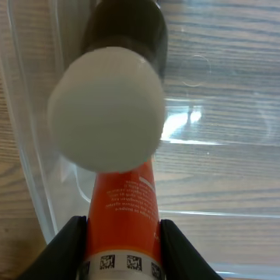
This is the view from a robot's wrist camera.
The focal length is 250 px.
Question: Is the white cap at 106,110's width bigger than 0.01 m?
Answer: Yes

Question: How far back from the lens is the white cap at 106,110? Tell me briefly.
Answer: It's 0.055 m away.

